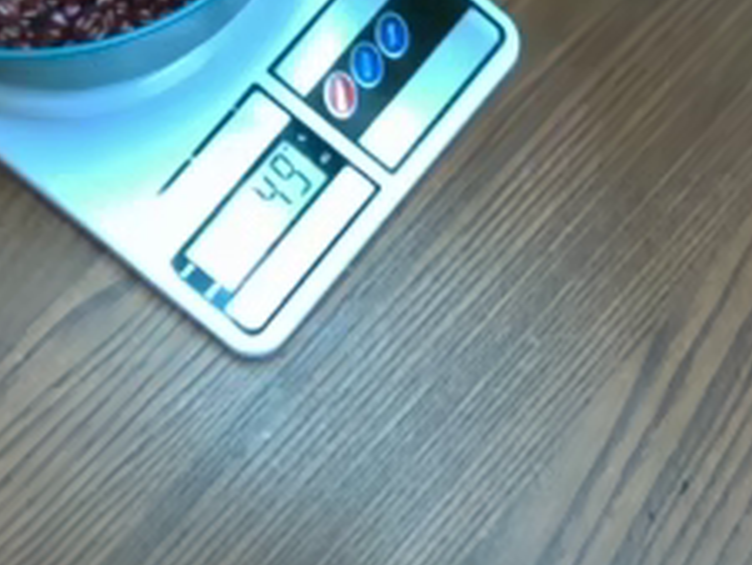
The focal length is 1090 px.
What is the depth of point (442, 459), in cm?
37.0
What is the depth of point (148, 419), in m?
0.37
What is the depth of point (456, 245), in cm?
38.4
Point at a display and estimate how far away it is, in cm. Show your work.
Pixel: (285, 182)
Edges: (208, 271), (306, 157)
Apparent span = sqrt((306 - 208)^2 + (271 - 157)^2) = 150 px
True span ≈ 5.1 cm
Depth = focal length * true span / apparent span = 1090 * 5.1 / 150 = 37.1 cm
